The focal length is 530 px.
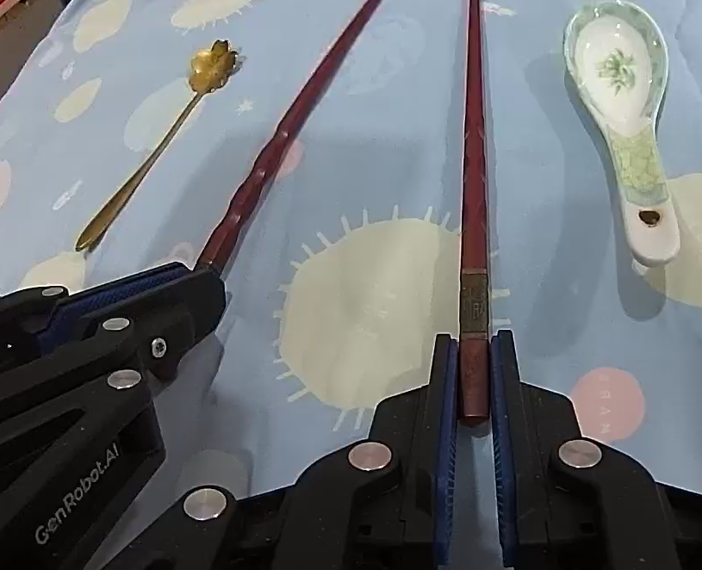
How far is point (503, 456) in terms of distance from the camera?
8.0cm

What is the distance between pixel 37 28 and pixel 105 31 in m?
0.459

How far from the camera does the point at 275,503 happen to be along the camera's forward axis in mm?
79

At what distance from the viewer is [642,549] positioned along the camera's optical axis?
2.11 inches

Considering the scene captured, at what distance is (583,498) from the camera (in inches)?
2.71

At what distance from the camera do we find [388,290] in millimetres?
151

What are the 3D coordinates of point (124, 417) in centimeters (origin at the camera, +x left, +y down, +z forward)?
(4.2, 2.4, 8.8)

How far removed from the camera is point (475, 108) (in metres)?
0.171

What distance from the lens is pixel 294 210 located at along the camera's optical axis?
17.7 cm

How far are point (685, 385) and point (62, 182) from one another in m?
0.269

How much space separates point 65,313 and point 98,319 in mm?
16

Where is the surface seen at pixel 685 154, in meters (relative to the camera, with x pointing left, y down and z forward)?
(-0.104, -0.040, 0.141)

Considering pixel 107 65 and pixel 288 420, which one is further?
pixel 107 65

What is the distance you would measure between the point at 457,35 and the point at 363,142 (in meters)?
0.067

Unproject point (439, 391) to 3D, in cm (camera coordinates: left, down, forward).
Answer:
(-1.6, 2.0, 10.0)

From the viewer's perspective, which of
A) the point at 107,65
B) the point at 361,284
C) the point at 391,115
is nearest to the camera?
the point at 361,284

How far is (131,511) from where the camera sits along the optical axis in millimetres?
139

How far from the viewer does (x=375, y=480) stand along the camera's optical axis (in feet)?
0.249

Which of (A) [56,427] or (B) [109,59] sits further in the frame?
(B) [109,59]

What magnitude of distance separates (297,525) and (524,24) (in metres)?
0.203

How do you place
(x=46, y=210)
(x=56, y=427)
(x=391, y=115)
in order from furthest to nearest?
(x=46, y=210), (x=391, y=115), (x=56, y=427)

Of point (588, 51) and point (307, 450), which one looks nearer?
point (307, 450)

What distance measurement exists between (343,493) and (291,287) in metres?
0.094
